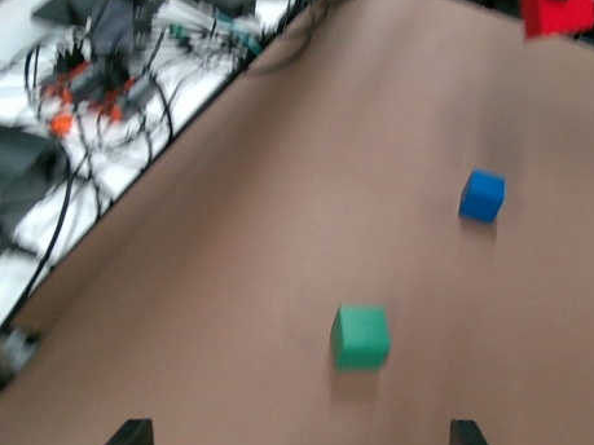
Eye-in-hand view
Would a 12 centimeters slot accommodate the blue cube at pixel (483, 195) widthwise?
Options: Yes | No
Yes

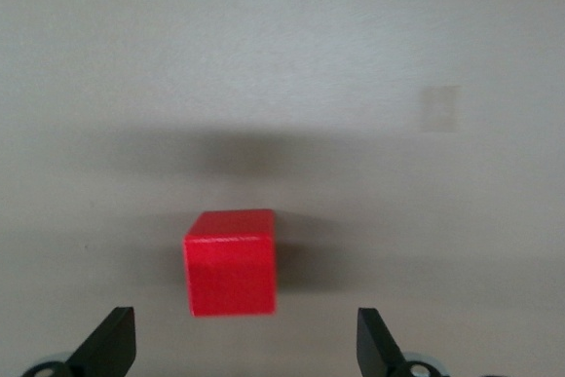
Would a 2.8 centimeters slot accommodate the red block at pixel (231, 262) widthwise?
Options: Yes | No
No

